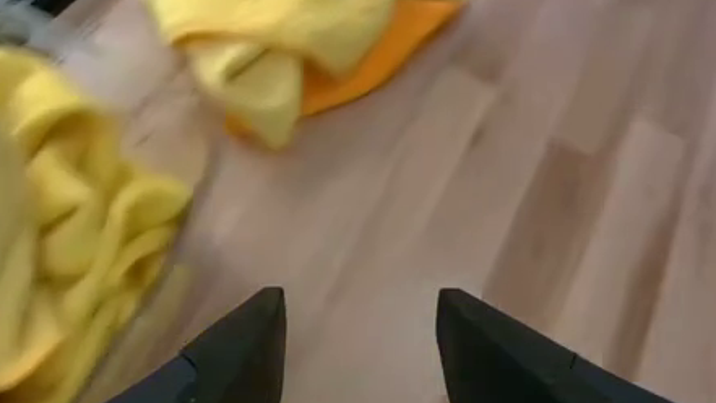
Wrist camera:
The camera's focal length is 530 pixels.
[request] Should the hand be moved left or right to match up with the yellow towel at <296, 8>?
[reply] left
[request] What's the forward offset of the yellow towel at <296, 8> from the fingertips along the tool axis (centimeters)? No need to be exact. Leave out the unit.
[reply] 23
